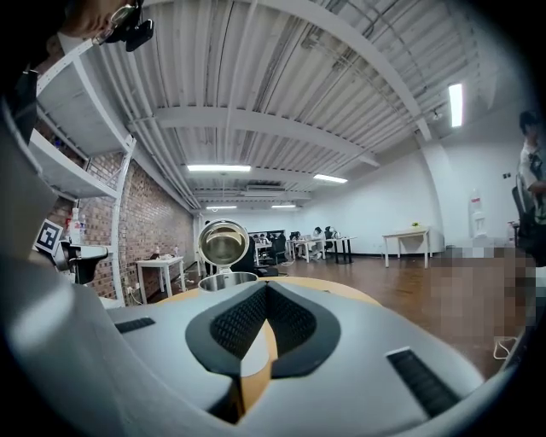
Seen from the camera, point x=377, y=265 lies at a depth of 2.49 m.
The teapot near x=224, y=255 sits 0.31 m from the camera.
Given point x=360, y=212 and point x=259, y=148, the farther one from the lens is point x=360, y=212.
